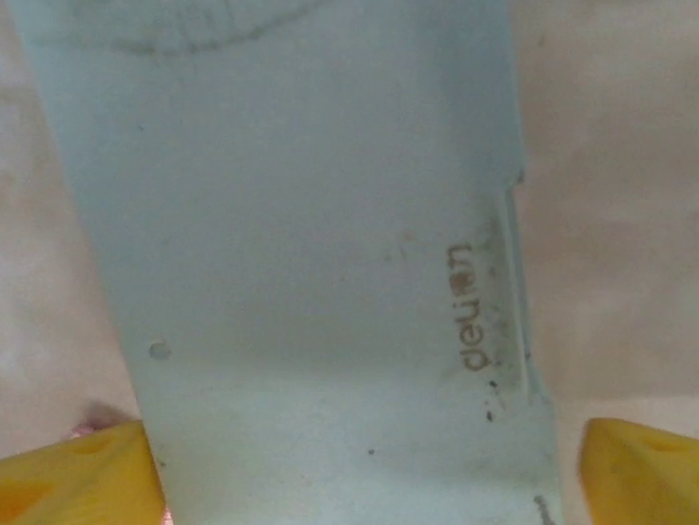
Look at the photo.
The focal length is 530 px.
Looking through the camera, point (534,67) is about 87 mm away.
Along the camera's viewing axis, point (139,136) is 72 mm out.
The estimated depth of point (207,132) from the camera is 71 mm.
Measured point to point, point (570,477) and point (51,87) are 116 mm apart.
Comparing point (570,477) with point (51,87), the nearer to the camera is point (51,87).
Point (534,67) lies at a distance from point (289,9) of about 44 mm.
